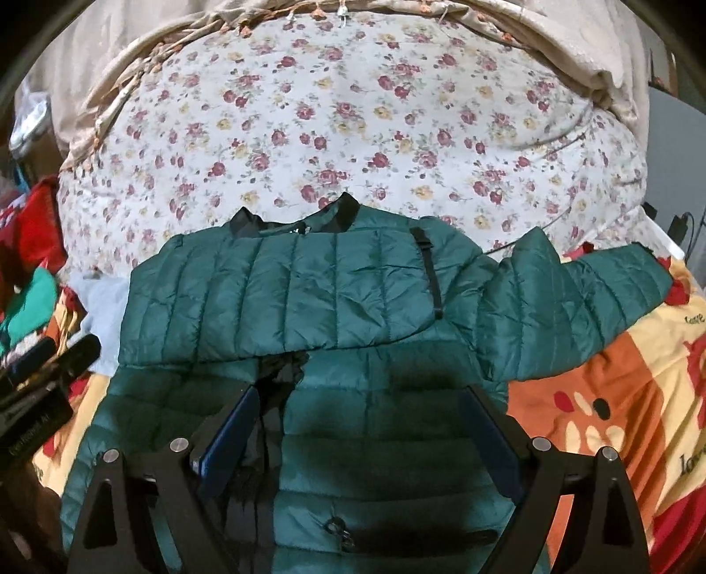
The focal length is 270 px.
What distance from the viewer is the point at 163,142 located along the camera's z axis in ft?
1.111

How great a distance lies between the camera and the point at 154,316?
26.0cm

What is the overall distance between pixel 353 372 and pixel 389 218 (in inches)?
8.04

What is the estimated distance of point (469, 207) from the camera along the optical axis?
35.9cm

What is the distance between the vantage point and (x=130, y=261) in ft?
1.294

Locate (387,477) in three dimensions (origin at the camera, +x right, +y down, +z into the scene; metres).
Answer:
(0.022, 0.117, 0.167)

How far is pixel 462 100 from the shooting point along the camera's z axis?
0.311 metres

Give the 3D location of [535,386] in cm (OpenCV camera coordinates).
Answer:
(20.2, 8.3, 25.1)

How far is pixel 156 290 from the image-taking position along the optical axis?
276 mm

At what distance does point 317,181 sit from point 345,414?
313 millimetres

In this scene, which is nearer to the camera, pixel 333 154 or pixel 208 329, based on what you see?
pixel 208 329

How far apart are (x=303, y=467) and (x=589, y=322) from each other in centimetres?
36.8

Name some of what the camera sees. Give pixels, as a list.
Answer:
- patterned blanket (618, 398)

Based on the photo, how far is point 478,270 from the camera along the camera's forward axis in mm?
289

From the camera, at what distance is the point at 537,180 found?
0.346 meters

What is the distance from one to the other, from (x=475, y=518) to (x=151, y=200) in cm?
64.5

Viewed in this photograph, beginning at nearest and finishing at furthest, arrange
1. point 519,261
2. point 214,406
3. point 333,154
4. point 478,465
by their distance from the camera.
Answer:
point 478,465 → point 214,406 → point 519,261 → point 333,154

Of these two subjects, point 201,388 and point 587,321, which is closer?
point 201,388
